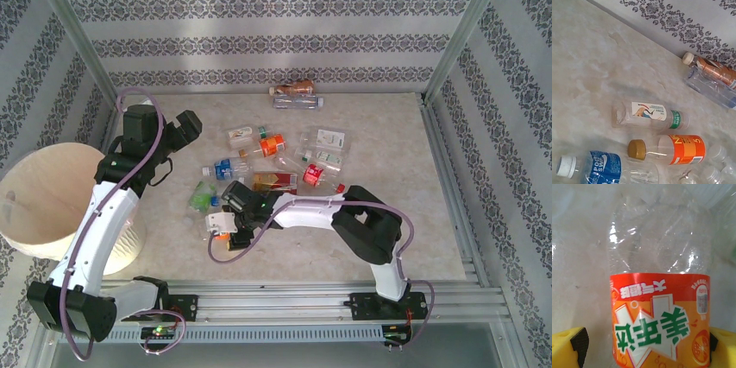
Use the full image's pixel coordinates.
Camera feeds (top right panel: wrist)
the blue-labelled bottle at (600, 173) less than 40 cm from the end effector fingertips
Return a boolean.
true
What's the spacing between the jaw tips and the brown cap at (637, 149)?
about 29.9 cm
